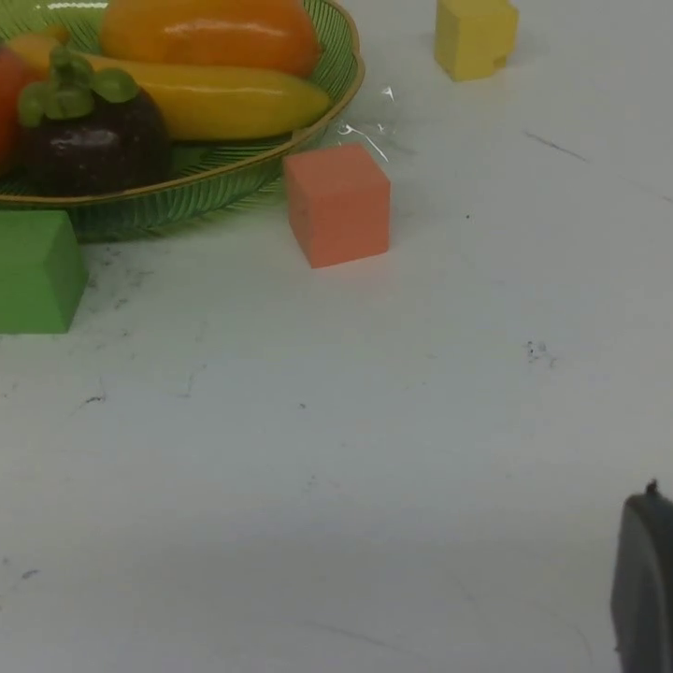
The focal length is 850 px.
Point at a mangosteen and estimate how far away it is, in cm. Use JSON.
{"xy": [95, 134], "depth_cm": 34.4}
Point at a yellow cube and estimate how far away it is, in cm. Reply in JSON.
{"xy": [478, 52], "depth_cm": 47.3}
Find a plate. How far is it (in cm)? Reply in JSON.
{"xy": [220, 171], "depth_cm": 34.5}
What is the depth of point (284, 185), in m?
0.405
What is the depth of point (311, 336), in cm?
33.0
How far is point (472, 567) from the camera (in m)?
0.254
